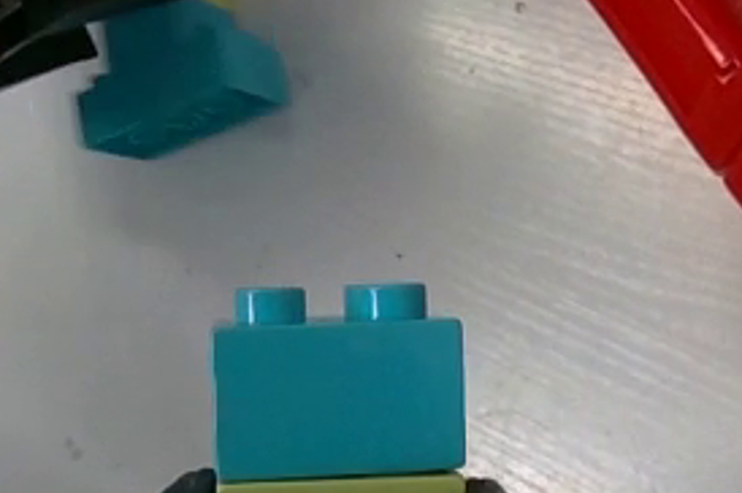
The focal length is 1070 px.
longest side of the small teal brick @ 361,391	3 centimetres
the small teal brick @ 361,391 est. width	2 centimetres
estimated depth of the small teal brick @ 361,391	13 centimetres
